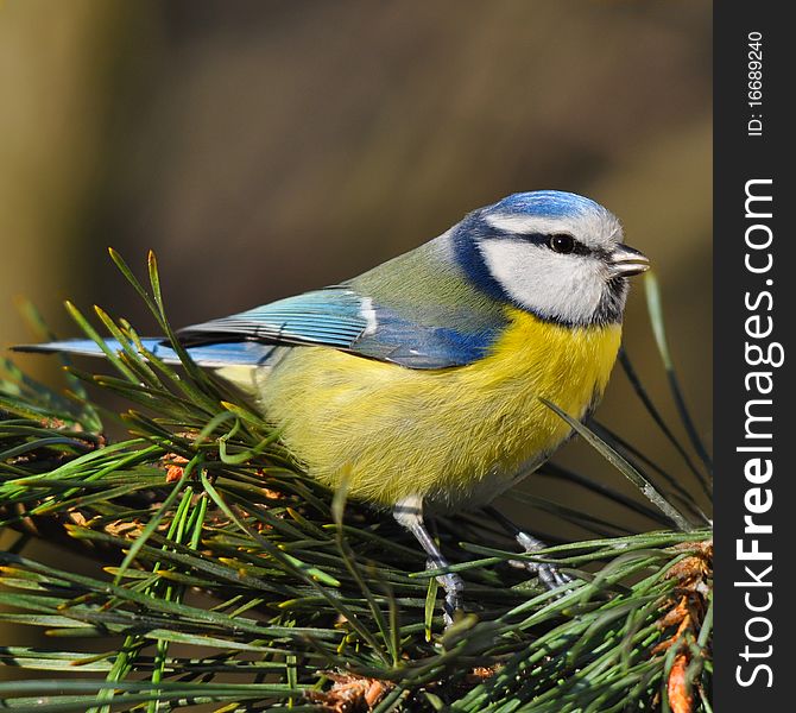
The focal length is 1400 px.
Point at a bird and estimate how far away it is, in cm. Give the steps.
Pixel: (436, 361)
Opposite edges: (18, 347), (645, 266)
Size in the image = √((645 - 18)² + (347 - 266)²) = 632 px
True size ≈ 11.4 cm
Depth = focal length · true size / size in the image = 1400 · 11.4 / 632 = 25.3 cm
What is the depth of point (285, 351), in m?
0.27
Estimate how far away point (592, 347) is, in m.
0.25
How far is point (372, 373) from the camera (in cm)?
25.0
